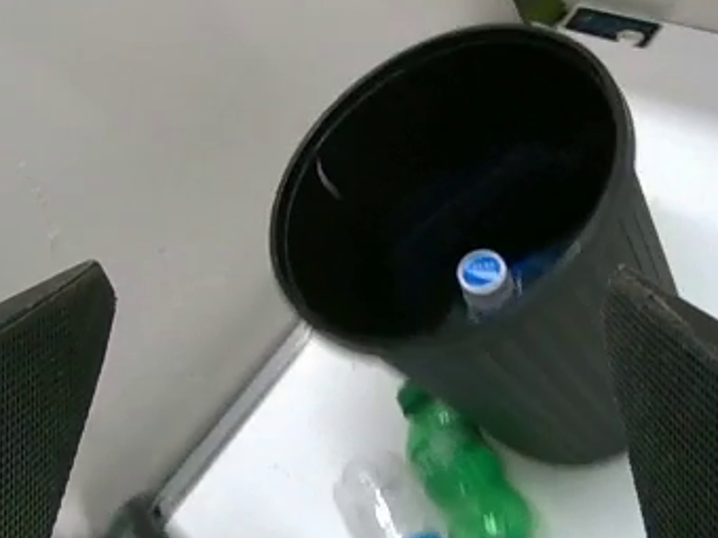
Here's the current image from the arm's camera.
- Length of the straight line joining point (x=7, y=241) and the bin seen at (x=569, y=378)?
- around 18.5 inches
- Check the photo: how much farther is the bin seen at (x=569, y=378) than point (x=664, y=515)?
- around 15.9 inches
- is point (x=142, y=95) behind point (x=277, y=161) depth-wise
Reply YES or NO.
- NO
- So how far away from us is point (x=30, y=347) in this picture?
- around 4.8 inches
- So how far is point (x=664, y=515) from point (x=96, y=446)?
- around 32.1 inches
- does point (x=7, y=241) sit closer to the lens than point (x=617, y=188) does
Reply YES or NO.
- NO
- Give the depth of point (x=96, y=446) relative to the camera.
- around 33.9 inches
